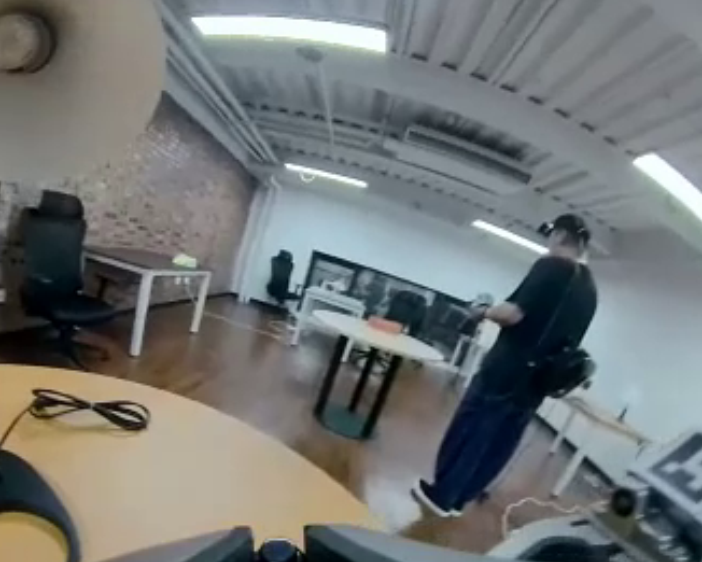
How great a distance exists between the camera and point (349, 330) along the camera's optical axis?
7.171ft

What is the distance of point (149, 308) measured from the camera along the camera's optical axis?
3480mm

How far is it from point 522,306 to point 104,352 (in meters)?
2.79

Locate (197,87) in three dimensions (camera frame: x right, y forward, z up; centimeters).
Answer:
(-149.6, 307.7, 214.3)

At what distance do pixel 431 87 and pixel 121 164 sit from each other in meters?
2.72

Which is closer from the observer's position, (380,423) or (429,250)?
(380,423)

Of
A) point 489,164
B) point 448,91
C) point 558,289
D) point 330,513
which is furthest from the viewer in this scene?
point 489,164

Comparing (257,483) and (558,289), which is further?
(558,289)

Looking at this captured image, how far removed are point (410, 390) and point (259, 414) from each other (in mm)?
2402

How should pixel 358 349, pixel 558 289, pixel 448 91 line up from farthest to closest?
pixel 358 349
pixel 448 91
pixel 558 289

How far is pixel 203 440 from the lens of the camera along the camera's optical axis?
0.45 m

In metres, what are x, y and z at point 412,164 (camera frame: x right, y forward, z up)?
(0.814, 4.346, 1.510)

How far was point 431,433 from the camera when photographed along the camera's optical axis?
111.58 inches

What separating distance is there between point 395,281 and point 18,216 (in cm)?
516.9

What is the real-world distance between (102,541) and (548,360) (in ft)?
5.75

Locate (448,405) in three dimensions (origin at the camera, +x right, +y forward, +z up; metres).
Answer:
(1.271, 3.892, -1.500)

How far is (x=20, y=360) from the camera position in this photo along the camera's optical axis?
136.2 centimetres

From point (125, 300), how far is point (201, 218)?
5.647ft

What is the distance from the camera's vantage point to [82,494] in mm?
236

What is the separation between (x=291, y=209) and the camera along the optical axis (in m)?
5.67

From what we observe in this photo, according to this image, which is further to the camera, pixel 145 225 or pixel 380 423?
pixel 145 225

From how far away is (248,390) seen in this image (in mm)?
2367

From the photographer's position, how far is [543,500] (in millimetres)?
2172
